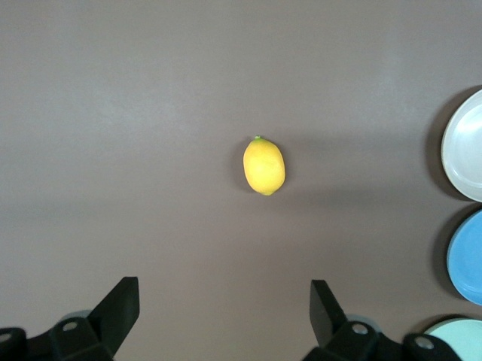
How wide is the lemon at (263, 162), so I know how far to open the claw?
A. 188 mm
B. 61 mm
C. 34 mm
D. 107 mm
B
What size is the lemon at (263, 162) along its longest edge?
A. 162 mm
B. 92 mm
B
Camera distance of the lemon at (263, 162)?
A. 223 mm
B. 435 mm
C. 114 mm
B
